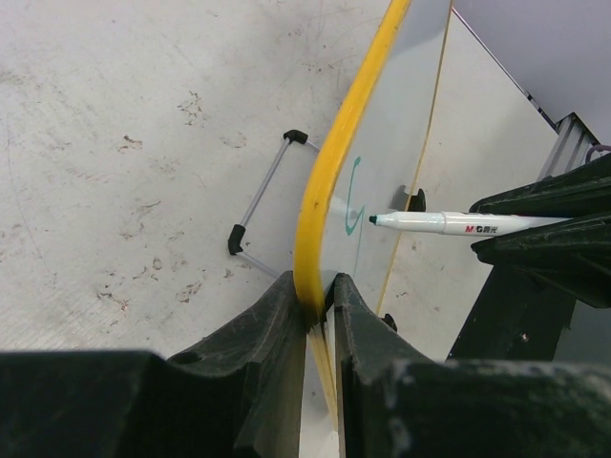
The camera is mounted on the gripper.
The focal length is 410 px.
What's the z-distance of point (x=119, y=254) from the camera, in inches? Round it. Approximately 12 in.
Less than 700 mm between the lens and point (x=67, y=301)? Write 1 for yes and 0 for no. 1
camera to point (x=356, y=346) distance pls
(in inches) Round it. Point (x=356, y=346) sits about 3 in away.
